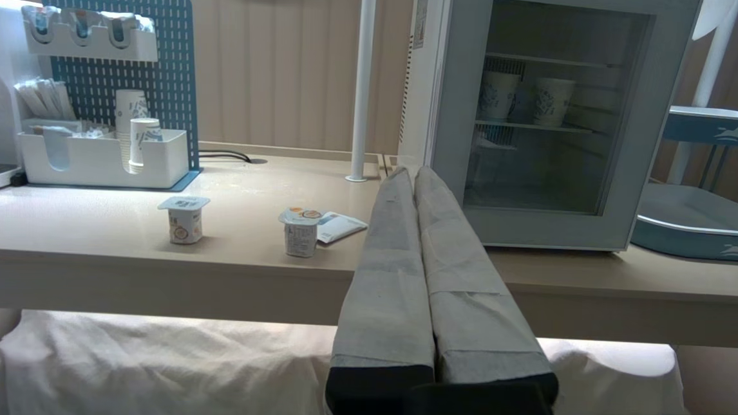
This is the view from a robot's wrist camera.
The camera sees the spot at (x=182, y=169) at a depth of 97.0 centimeters.
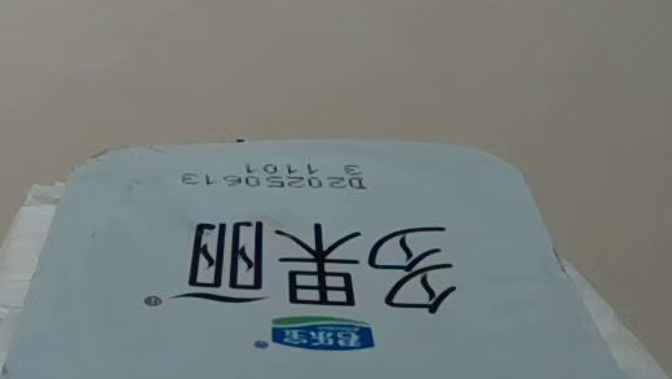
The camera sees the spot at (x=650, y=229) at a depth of 20.0 centimeters.
